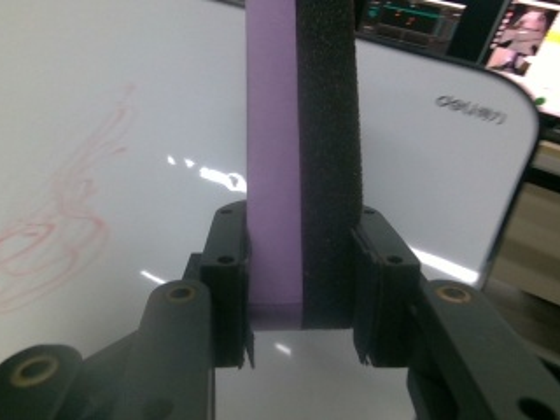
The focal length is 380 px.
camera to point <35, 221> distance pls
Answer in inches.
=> 8.0 inches
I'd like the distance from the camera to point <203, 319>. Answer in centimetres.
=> 6.2 centimetres
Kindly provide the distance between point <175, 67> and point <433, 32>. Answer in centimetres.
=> 130.6 centimetres
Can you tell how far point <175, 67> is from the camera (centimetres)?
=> 21.7 centimetres
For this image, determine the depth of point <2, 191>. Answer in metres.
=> 0.212 metres
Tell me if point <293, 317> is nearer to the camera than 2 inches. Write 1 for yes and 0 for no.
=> 0
